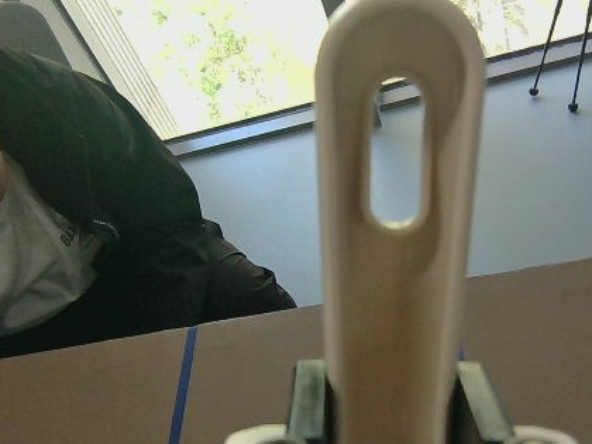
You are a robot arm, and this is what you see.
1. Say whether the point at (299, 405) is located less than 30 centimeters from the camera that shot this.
yes
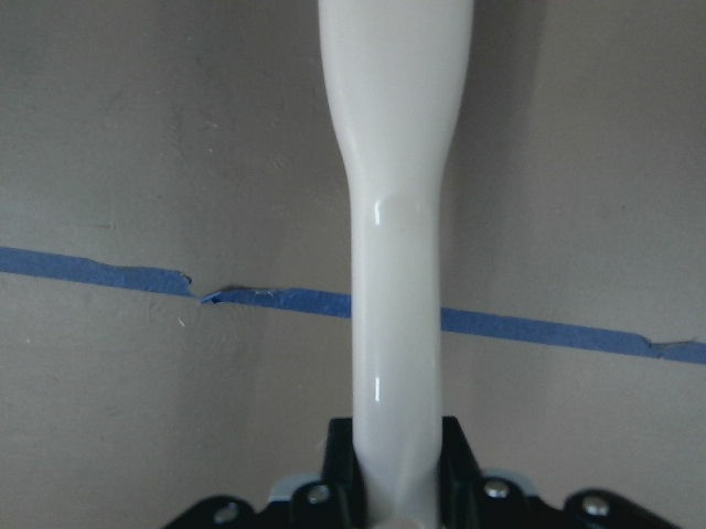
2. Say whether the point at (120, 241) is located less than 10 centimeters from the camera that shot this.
no
